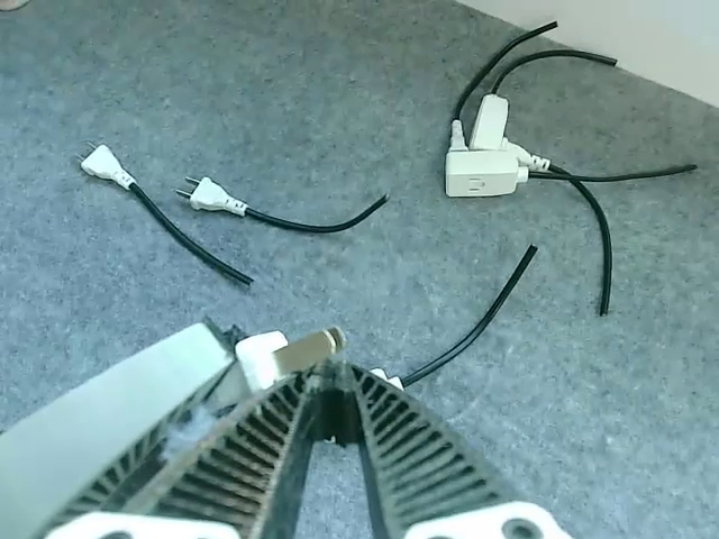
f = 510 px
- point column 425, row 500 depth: 8.3 cm
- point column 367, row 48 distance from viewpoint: 42.4 cm
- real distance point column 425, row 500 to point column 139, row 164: 38.0 cm
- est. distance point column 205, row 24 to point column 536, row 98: 28.8 cm
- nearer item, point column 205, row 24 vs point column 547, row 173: point column 547, row 173
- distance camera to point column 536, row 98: 39.9 cm
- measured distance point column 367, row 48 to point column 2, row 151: 30.3 cm
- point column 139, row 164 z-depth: 39.1 cm
